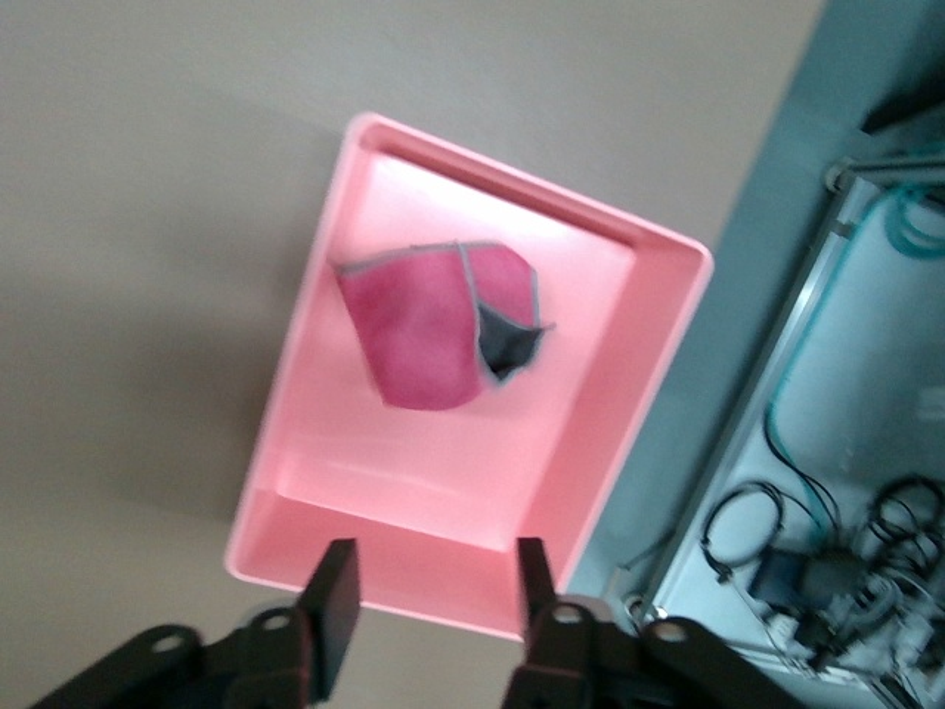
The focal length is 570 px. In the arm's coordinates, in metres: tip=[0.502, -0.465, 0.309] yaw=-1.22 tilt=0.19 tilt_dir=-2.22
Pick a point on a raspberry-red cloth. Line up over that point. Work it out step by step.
Raspberry-red cloth: at (427, 333)
Going straight down, the gripper lands at: (418, 336)
Offset right in the image ≈ 0.006 m
Offset up in the image ≈ 0.002 m
Image right, in the arm's axes = (cos(yaw), sin(yaw)) = (cos(-1.22), sin(-1.22)) = (0.344, -0.939)
Image up, in the arm's axes = (-sin(yaw), cos(yaw)) = (0.939, 0.344)
Move = offset right × image right + offset up × image up = 0.006 × (0.344, -0.939) + 0.002 × (0.939, 0.344) = (0.004, -0.005) m
Target = tip + move = (0.502, -0.465) + (0.004, -0.005) = (0.506, -0.470) m
Distance to move = √(0.004² + (-0.005)²) = 0.006 m
Lined up before moving (within 0.02 m)? 0.006 < 0.02, so yes
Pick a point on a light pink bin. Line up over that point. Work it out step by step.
Light pink bin: at (620, 429)
Going straight down, the gripper lands at: (418, 336)
Offset right in the image ≈ 0.142 m
Offset up in the image ≈ -0.064 m
Image right, in the arm's axes = (cos(yaw), sin(yaw)) = (cos(-1.22), sin(-1.22)) = (0.344, -0.939)
Image up, in the arm's axes = (-sin(yaw), cos(yaw)) = (0.939, 0.344)
Move = offset right × image right + offset up × image up = 0.142 × (0.344, -0.939) + (-0.064) × (0.939, 0.344) = (-0.011, -0.155) m
Target = tip + move = (0.502, -0.465) + (-0.011, -0.155) = (0.491, -0.620) m
Distance to move = √((-0.011)² + (-0.155)²) = 0.155 m
Lined up before moving (within 0.02 m)? 0.155 ≥ 0.02, so no
